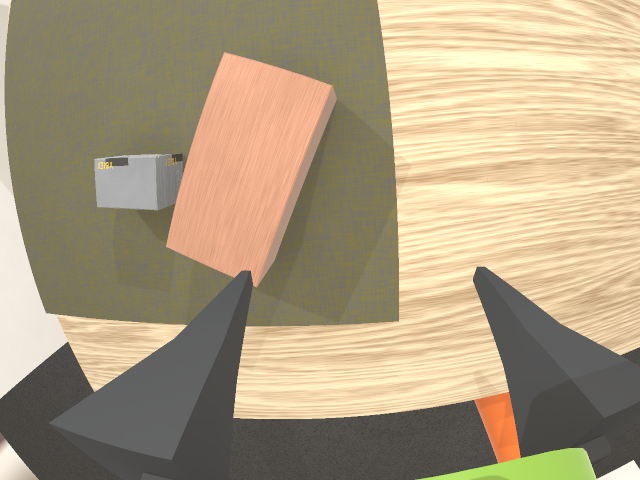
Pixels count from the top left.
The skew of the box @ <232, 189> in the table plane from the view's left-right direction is 69°.
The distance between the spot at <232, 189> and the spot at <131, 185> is 9.1 centimeters.
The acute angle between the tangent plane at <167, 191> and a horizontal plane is 90°.
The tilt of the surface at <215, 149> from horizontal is 0°.
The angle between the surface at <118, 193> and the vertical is 90°.
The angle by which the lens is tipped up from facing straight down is 17°.
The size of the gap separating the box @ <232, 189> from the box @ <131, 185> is 2.0 centimeters.
